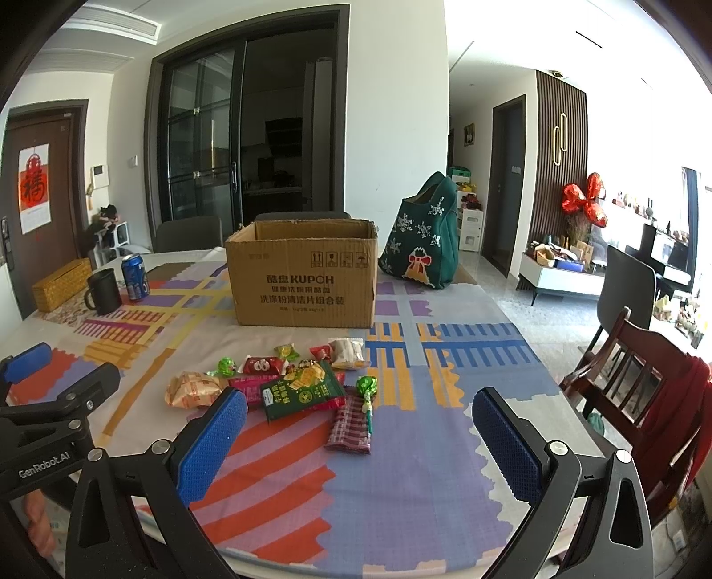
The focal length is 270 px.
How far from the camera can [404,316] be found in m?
0.487

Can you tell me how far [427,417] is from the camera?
284mm

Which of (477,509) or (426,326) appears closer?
(477,509)

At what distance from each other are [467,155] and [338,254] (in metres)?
4.387

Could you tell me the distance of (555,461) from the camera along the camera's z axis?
54 millimetres

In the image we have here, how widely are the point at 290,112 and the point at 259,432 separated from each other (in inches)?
148.07

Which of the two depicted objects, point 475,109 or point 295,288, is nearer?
point 295,288

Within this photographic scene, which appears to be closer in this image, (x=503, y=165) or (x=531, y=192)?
(x=531, y=192)

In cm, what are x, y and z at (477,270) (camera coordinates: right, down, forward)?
(134.7, -41.6, 293.6)

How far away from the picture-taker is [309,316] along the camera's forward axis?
0.432 metres

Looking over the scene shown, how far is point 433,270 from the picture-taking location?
1.844 feet

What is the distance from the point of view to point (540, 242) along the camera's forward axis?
2238 millimetres

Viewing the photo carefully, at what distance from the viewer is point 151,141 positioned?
4.382 feet

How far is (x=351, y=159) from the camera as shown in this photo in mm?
1416

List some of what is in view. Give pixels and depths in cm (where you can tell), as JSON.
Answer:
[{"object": "green cloth bag", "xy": [423, 241], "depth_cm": 55.8}, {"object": "open brown cardboard box", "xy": [305, 276], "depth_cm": 39.8}, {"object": "black mug", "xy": [103, 292]}, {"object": "patterned woven tablecloth", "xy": [423, 468], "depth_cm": 22.6}, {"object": "woven yellow rectangular box", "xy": [60, 285]}]

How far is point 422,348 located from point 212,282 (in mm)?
526

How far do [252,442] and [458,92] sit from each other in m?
4.360

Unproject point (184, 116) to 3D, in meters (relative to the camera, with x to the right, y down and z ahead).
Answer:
(-1.288, -1.399, 1.338)
